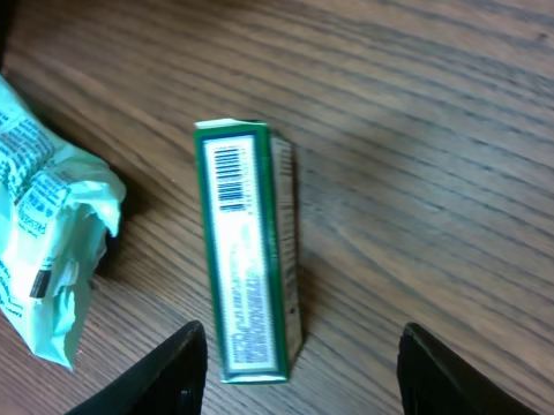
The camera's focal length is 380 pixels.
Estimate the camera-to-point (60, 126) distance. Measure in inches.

About 7.3 in from the camera.

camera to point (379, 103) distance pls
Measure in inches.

About 5.9 in.

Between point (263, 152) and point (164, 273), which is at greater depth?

It would be point (164, 273).

